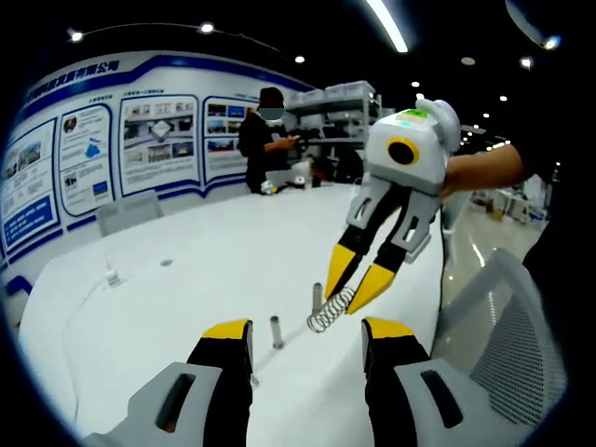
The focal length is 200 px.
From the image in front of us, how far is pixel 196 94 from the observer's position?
164.1 centimetres

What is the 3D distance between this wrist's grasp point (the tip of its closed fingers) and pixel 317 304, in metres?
0.199

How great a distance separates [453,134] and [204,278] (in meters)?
0.479

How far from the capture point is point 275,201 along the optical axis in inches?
42.60

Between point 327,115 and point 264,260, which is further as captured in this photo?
point 327,115

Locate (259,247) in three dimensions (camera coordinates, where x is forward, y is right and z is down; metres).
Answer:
(0.545, -0.125, 0.054)

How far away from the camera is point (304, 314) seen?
307mm

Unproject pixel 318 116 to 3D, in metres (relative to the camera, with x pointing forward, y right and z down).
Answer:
(3.170, 0.275, -2.017)

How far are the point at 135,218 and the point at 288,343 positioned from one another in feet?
3.433

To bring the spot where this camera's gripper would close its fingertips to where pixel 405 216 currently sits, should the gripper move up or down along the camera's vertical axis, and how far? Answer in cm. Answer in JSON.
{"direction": "up", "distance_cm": 6.9}

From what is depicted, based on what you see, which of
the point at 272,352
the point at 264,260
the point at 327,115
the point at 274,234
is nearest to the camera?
the point at 272,352

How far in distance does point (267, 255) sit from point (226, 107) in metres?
2.348

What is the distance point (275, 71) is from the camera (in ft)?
7.742

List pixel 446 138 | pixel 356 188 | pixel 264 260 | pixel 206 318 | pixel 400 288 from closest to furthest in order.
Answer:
pixel 446 138 < pixel 206 318 < pixel 400 288 < pixel 264 260 < pixel 356 188

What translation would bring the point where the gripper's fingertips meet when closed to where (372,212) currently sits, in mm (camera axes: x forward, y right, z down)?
(57, 60, -73)

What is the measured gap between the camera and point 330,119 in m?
3.436

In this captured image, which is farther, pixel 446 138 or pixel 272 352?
pixel 272 352

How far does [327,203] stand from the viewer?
1035mm

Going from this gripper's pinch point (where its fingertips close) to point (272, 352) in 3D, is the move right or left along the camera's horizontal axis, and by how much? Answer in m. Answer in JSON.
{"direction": "left", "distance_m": 0.047}

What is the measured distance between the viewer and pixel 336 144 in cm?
241.9

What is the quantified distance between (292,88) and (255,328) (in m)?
3.528

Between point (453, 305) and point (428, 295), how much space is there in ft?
0.237

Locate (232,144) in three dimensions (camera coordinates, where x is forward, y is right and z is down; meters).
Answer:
(2.239, -0.908, -1.061)

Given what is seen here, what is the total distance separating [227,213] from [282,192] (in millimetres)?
565

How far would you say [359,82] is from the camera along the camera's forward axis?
73.38 inches

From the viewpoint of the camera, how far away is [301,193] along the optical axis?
4.291 ft

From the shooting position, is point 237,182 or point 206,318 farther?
point 237,182
